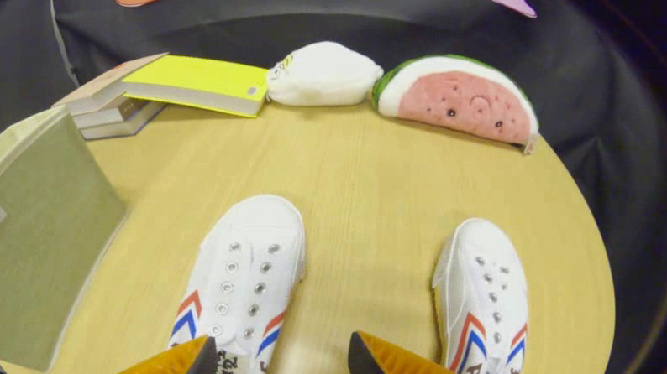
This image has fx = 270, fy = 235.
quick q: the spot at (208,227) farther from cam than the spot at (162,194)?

no

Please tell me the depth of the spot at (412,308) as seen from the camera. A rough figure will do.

8 in

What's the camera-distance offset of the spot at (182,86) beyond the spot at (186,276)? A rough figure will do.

6 in

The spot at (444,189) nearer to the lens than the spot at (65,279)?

no

